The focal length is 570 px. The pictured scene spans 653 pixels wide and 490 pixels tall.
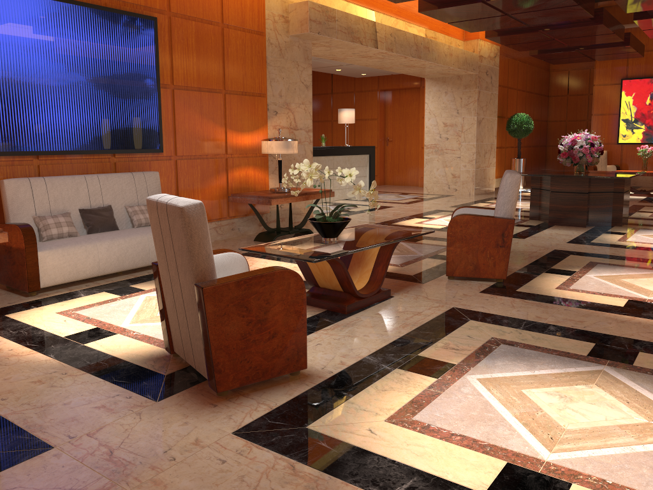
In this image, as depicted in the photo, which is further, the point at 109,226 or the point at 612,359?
the point at 109,226

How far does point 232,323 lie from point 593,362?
6.62 ft

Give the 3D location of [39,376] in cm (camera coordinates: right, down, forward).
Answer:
(-154, 82, 303)

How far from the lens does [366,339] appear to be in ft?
11.7

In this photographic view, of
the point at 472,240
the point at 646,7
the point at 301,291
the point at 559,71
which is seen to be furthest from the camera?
the point at 559,71

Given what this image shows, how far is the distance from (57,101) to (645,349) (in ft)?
17.0

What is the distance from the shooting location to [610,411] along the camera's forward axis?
2585 millimetres

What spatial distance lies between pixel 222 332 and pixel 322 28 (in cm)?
631

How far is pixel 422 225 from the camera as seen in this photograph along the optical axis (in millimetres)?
8396

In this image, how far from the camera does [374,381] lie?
2.93 m

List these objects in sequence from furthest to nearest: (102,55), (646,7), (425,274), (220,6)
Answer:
(646,7)
(220,6)
(102,55)
(425,274)

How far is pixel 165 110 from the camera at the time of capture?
20.9 feet

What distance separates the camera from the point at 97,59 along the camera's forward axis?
561cm

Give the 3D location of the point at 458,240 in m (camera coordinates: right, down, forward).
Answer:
(1.16, 0.16, 4.97)

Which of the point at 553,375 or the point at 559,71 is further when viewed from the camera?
the point at 559,71

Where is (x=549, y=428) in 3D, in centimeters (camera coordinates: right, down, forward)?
(96, 89, 244)

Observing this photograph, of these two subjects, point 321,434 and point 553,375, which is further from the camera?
point 553,375

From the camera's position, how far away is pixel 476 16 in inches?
370

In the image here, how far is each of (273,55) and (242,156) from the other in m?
1.53

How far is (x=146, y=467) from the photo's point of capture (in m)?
2.17

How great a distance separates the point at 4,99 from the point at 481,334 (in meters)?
4.41

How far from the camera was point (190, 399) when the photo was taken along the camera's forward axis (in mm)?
2735

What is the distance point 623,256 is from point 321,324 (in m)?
3.89
